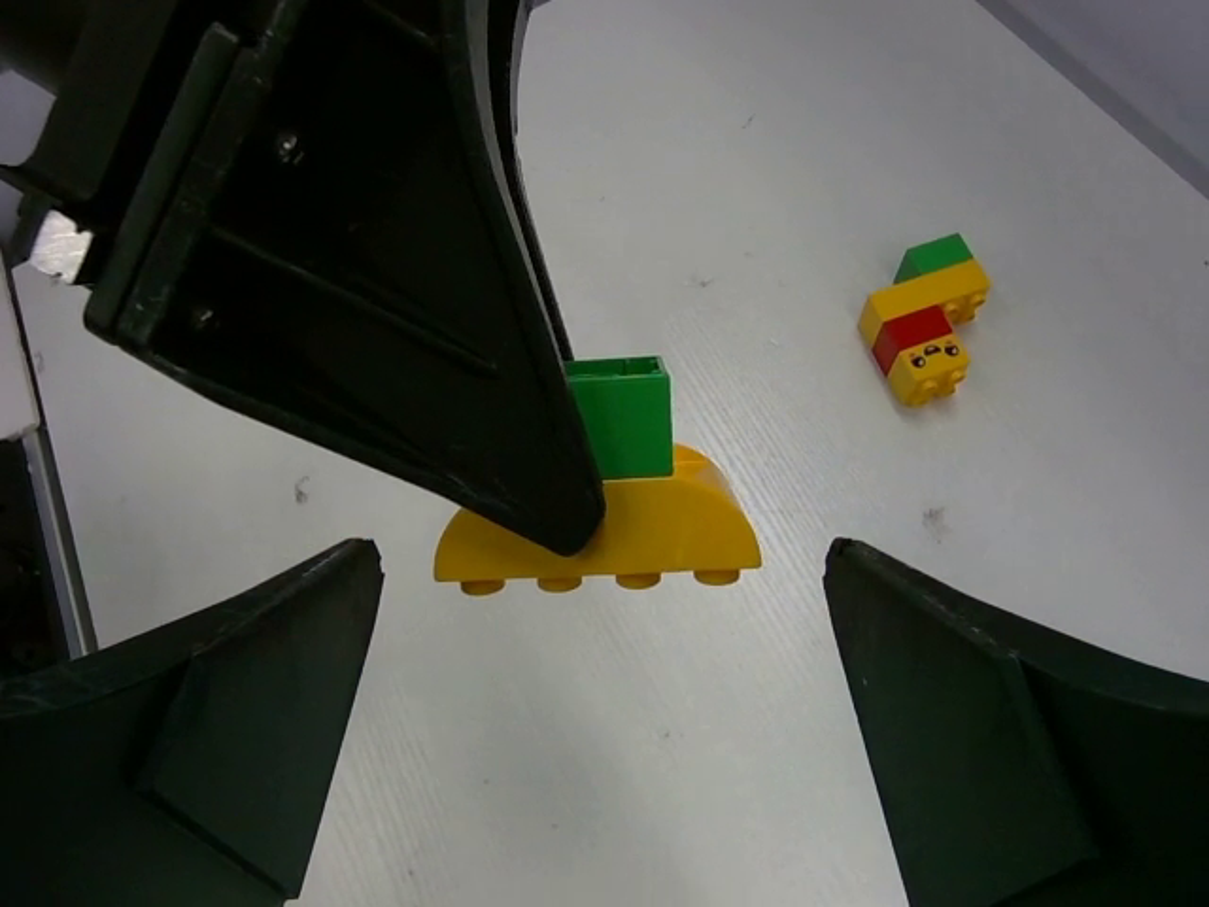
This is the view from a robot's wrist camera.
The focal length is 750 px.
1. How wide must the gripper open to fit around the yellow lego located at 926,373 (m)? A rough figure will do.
0.03 m
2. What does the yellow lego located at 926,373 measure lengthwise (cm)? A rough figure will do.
4 cm
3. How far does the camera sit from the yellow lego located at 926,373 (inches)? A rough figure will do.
15 in
